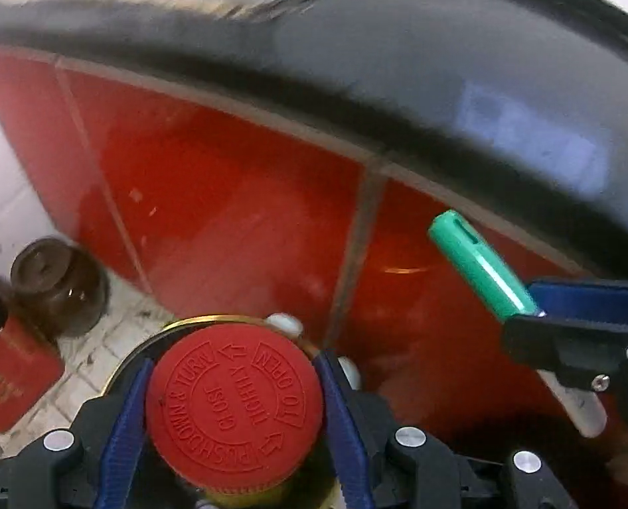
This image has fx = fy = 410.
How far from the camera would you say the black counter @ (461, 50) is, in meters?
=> 0.227 m
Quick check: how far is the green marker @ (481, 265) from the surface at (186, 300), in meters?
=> 0.602 m
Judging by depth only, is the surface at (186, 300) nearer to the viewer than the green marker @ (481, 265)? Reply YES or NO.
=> NO
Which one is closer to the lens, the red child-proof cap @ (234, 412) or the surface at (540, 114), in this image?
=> the red child-proof cap @ (234, 412)
